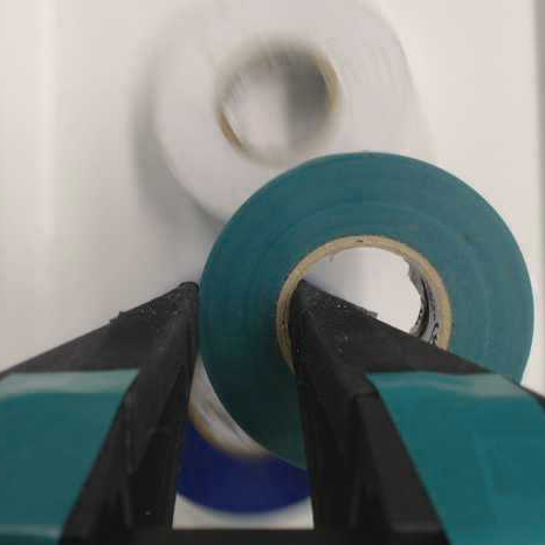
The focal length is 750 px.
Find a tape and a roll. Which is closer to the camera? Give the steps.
Tape: at (393, 204), depth ≈ 14.2 cm
Roll: at (271, 84), depth ≈ 21.7 cm
Depths: 14.2 < 21.7
Closer to the camera: tape
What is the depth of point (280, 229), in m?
0.145
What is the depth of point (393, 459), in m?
0.083
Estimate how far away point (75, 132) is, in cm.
24.9
